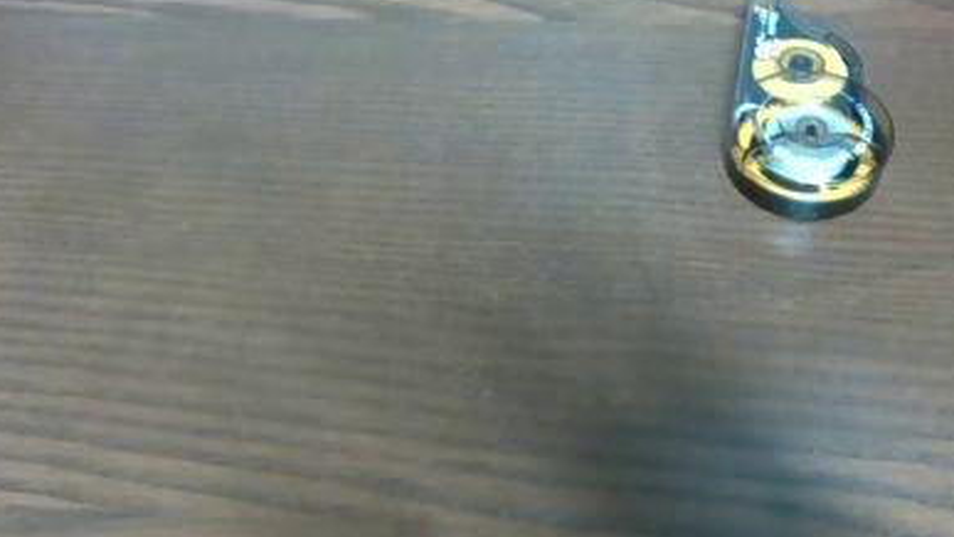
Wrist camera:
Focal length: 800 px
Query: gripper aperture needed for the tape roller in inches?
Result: 1.8
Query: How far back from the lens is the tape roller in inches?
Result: 9.0
